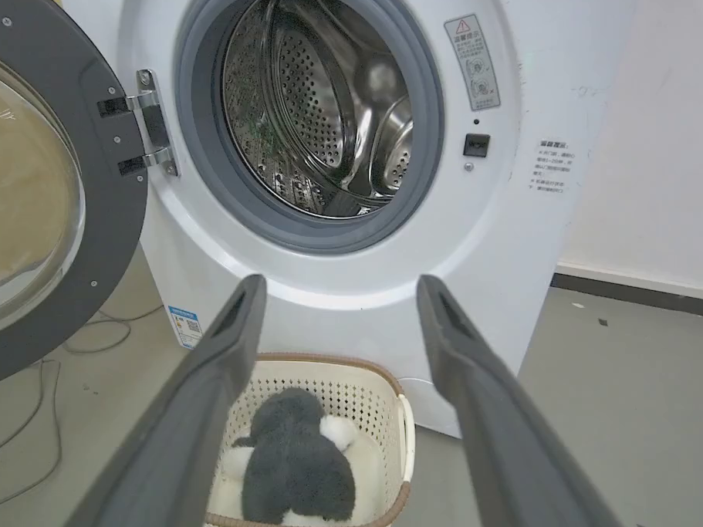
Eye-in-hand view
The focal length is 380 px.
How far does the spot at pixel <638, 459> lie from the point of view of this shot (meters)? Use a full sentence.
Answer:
The distance between the camera and the spot at pixel <638, 459> comes out to 0.594 meters.
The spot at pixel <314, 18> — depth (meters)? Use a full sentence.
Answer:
The distance between the camera and the spot at pixel <314, 18> comes out to 0.720 meters.
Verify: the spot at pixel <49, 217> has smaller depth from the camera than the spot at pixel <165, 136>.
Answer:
yes
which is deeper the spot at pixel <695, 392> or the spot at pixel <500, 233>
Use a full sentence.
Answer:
When the spot at pixel <695, 392> and the spot at pixel <500, 233> are compared by camera distance, the farther is the spot at pixel <695, 392>.
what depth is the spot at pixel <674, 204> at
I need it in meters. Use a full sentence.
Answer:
The spot at pixel <674, 204> appears at a camera distance of 0.767 meters.
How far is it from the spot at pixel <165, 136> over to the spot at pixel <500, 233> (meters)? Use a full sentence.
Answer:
The 3D distance between the spot at pixel <165, 136> and the spot at pixel <500, 233> comes to 0.441 meters.
